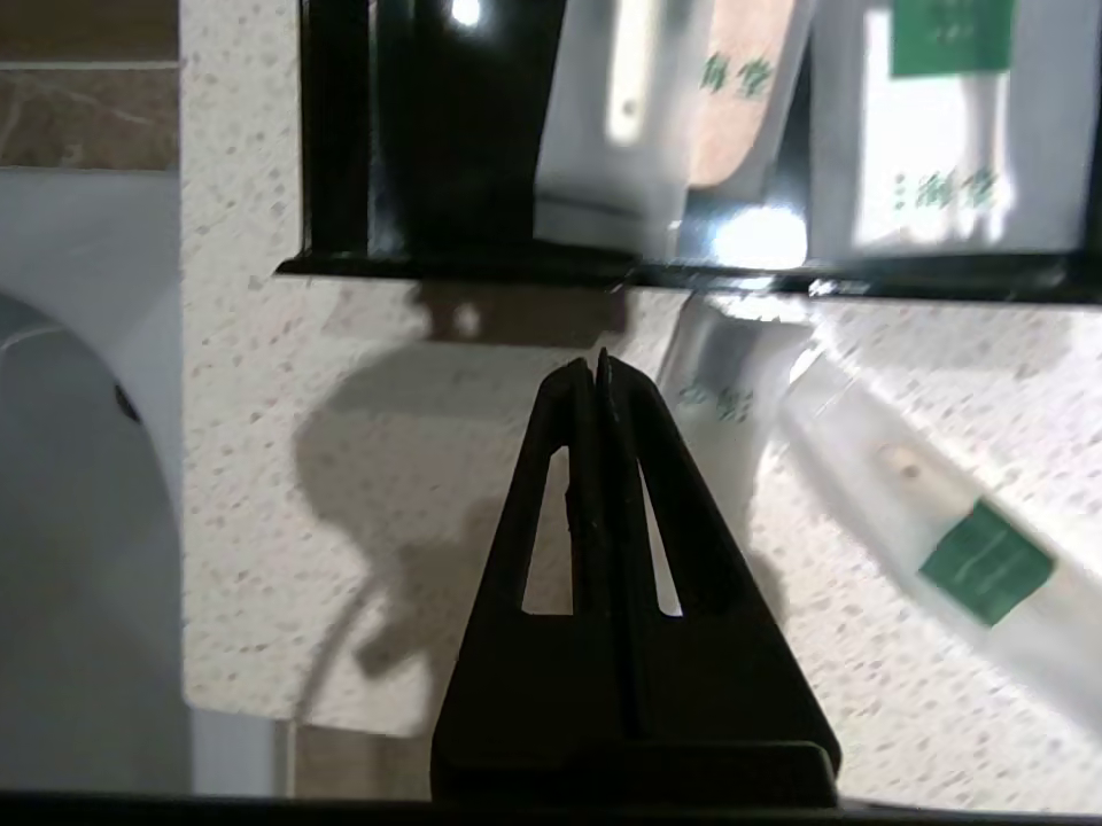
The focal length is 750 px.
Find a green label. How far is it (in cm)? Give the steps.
Location: (988, 566)
Endpoints: (948, 533), (1024, 598)
Apparent size = √((1024 − 948)² + (598 − 533)²) = 100 px
Physical size ≈ 2.8 cm
Distance from the camera = focal length × physical size ÷ apparent size = 750 × 2.8 ÷ 100 = 21.0 cm
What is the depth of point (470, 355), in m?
0.24
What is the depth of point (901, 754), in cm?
23.2
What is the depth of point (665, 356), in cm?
22.3
